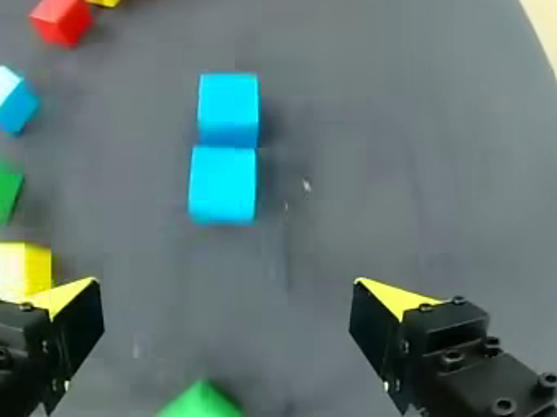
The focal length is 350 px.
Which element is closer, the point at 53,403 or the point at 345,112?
the point at 53,403

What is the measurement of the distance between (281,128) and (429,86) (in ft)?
0.390

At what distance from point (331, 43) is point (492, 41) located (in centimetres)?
17.1

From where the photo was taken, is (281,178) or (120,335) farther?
(281,178)

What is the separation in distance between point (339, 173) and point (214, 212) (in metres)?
0.078

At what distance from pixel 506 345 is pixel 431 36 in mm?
240

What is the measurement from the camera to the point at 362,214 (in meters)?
0.196

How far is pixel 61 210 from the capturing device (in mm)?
172

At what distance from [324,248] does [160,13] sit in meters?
0.195

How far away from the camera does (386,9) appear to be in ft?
0.784

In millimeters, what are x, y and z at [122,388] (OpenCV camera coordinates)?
(-79, 100, 155)

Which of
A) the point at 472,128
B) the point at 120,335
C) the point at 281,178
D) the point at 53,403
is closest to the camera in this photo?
the point at 53,403

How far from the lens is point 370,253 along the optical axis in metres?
0.191

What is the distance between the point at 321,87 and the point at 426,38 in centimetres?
11.2

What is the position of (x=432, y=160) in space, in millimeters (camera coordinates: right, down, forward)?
(102, -29, 210)

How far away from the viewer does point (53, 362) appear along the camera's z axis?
0.066 m

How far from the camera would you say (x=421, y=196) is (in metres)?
0.203

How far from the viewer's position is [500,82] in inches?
9.40

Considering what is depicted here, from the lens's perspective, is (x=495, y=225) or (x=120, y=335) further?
(x=495, y=225)

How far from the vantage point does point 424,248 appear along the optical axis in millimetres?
196

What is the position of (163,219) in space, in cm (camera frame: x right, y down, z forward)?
(-6.1, 0.7, 18.0)

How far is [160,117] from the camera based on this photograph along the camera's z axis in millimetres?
193

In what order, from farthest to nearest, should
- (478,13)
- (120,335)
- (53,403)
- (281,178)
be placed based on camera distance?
1. (478,13)
2. (281,178)
3. (120,335)
4. (53,403)
